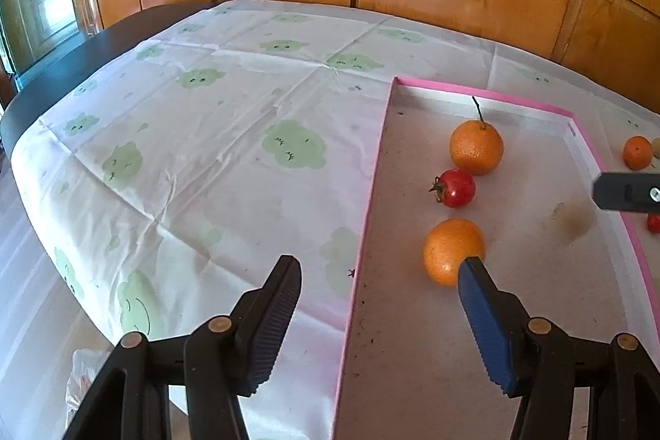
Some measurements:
If every pixel's x is replaced by the image width minus x, which side of the red tomato at pixel (455,187) does the small blurred yellow-green fruit at pixel (572,218) land on, left or right?
Answer:
left
To stack the small blurred yellow-green fruit at pixel (572,218) on top of the red tomato at pixel (455,187), which way across the picture must the small blurred yellow-green fruit at pixel (572,218) be moved, left or right?
Answer:
left
